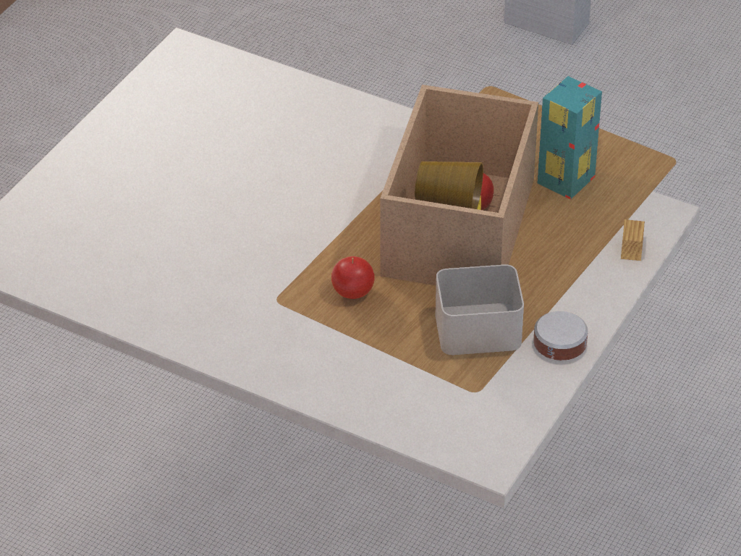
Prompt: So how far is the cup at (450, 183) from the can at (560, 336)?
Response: about 31 cm

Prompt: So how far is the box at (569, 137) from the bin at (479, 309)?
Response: about 35 cm

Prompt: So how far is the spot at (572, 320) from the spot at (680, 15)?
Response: about 212 cm

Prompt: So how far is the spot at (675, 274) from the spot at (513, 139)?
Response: about 114 cm

